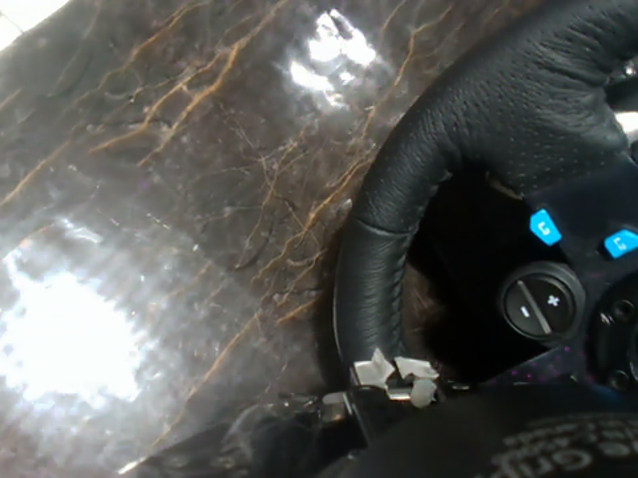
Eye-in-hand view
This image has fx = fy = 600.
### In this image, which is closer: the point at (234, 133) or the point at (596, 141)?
point at (596, 141)

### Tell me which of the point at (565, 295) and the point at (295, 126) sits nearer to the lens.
point at (565, 295)

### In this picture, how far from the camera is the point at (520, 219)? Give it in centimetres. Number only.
25.2

